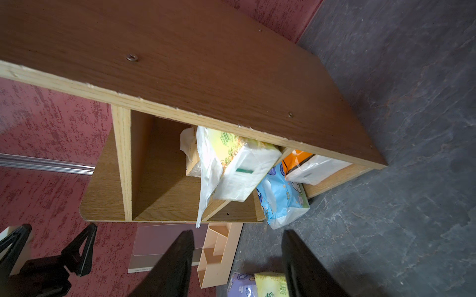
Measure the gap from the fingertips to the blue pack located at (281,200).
0.249 m
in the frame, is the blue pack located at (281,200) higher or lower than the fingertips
higher
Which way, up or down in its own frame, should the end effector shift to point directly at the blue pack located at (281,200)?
down
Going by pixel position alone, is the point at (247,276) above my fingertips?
no
